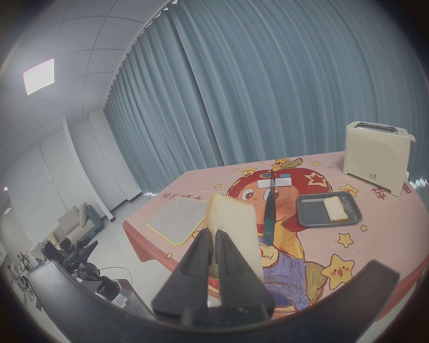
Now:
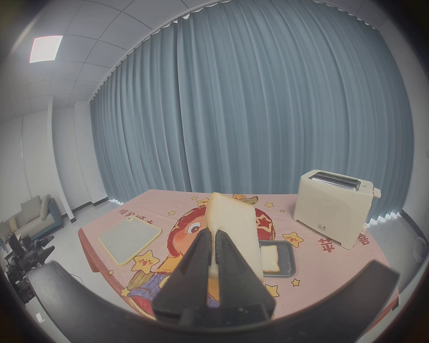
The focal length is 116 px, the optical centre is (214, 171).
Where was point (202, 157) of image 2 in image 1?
[230, 132]
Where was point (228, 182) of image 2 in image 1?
[261, 153]
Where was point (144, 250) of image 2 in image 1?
[202, 224]
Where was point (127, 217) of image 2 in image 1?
[172, 199]
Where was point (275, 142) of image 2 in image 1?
[304, 104]
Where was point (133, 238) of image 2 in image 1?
[185, 216]
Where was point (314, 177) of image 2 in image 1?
[358, 126]
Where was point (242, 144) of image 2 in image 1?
[270, 111]
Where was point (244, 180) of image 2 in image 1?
[278, 148]
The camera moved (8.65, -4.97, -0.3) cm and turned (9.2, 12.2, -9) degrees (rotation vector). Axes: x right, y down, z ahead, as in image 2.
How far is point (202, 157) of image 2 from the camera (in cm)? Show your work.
In image 1: (230, 132)
Lens distortion: small
With the camera's turn undone = (230, 132) rotated by (-9.2, -12.2, 9) degrees = (209, 153)
Parallax in x = 209 - 202 = 7 px, too small to triangulate
Depth by eye ≈ 117.0 cm
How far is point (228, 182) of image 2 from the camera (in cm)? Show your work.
In image 1: (261, 153)
Lens distortion: small
With the camera's turn undone = (261, 153) rotated by (-9.2, -12.2, 9) degrees = (235, 177)
Parallax in x = 235 - 228 = 7 px, too small to triangulate
Depth by eye ≈ 114.5 cm
